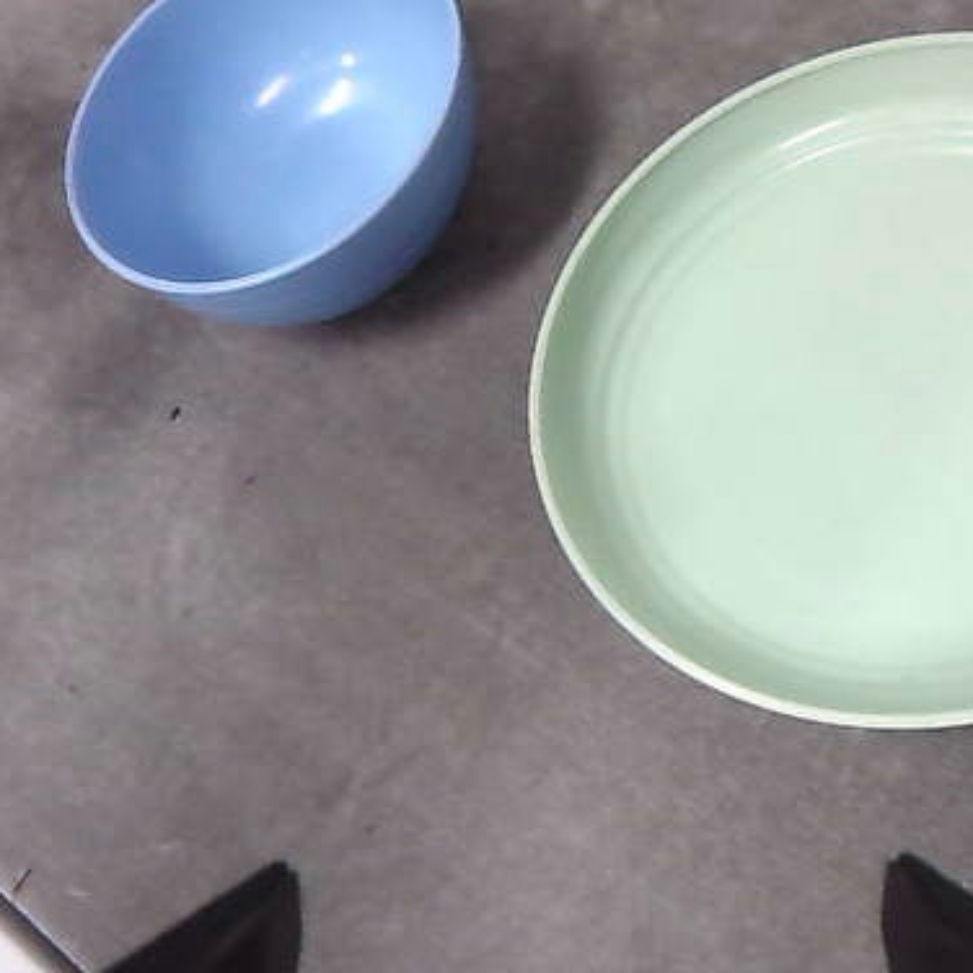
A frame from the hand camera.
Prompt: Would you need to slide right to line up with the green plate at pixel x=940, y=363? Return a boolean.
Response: true

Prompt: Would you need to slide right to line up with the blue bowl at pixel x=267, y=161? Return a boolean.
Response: false

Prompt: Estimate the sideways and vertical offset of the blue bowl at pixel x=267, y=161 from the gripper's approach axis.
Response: 11.4 centimeters left, then 7.3 centimeters up

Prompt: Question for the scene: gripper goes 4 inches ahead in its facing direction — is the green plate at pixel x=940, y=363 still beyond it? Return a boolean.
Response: true

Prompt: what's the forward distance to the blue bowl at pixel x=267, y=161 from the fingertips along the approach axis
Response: 34.2 centimeters

